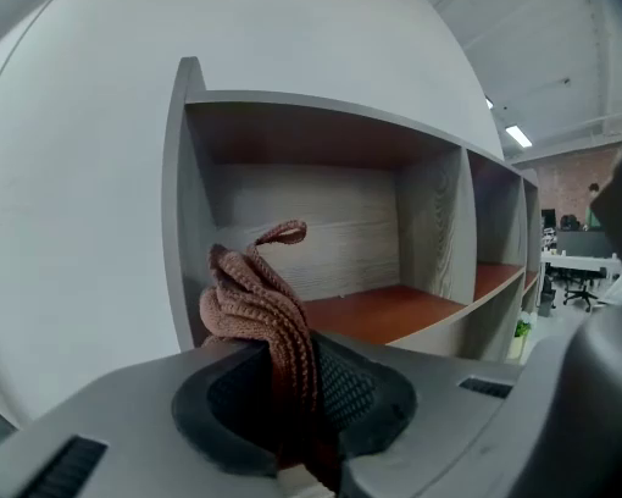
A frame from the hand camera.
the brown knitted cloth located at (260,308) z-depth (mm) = 88
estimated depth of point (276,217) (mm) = 248
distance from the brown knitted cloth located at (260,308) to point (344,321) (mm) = 143
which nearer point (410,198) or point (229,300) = point (229,300)
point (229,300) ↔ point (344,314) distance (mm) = 168
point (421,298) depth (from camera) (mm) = 252
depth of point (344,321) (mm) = 204
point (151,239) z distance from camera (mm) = 211
